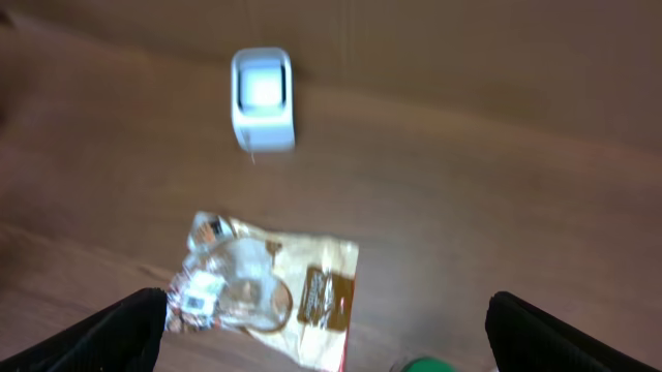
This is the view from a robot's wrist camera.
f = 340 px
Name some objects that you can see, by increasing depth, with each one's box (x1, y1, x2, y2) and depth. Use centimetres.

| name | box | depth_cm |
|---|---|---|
| snack bag | [166, 213, 358, 372] | 41.5 |
| white plastic container | [231, 48, 295, 152] | 49.0 |

